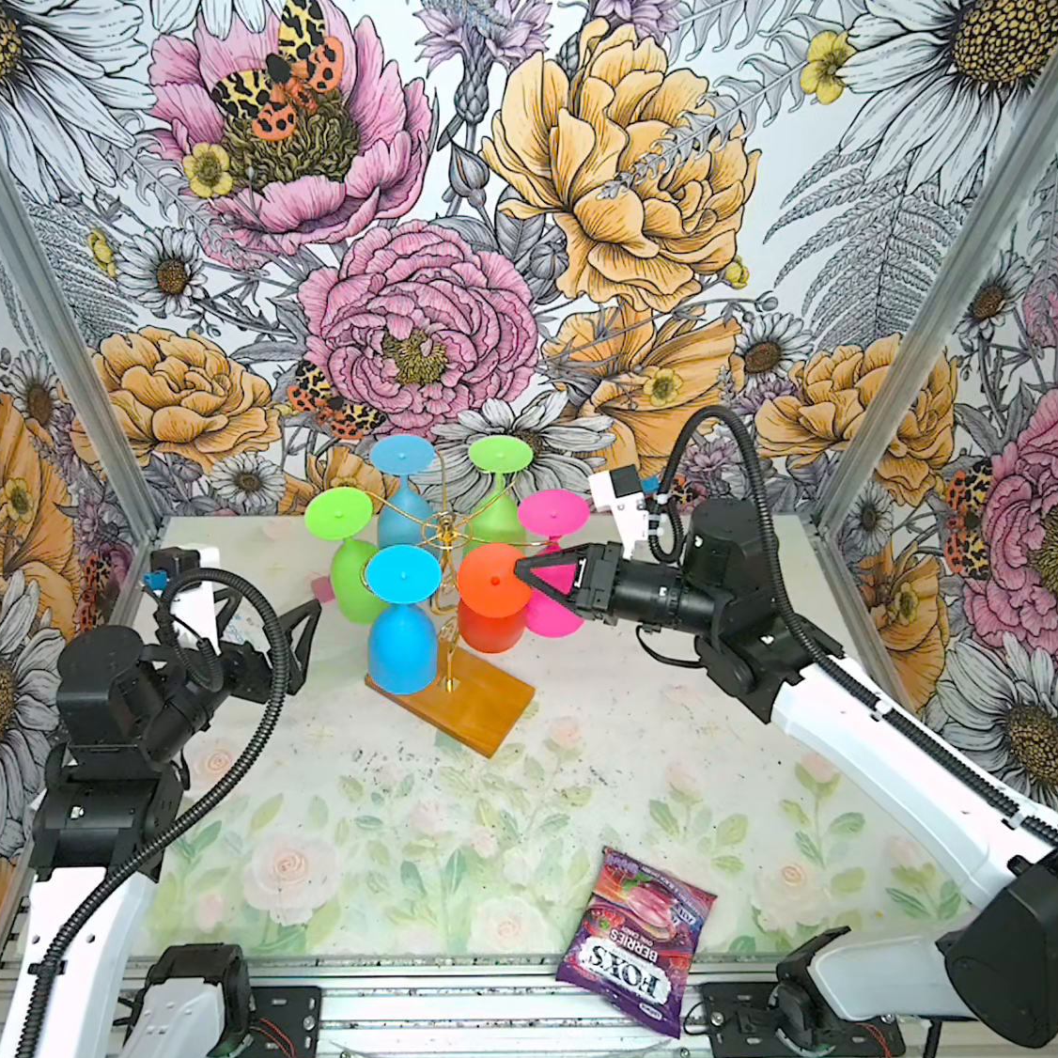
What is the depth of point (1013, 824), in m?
0.440
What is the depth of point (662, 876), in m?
0.843
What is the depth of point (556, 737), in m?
0.981
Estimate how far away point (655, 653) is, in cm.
63.9
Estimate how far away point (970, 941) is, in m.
0.449
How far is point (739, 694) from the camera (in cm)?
57.1
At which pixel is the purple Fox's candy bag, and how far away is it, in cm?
(636, 941), 78.9 cm
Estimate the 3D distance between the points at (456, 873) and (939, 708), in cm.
72.0
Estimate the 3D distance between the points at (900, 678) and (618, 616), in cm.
69.4
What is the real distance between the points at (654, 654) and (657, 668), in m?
0.013
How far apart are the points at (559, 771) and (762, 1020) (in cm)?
34.3
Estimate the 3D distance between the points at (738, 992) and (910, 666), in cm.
58.3
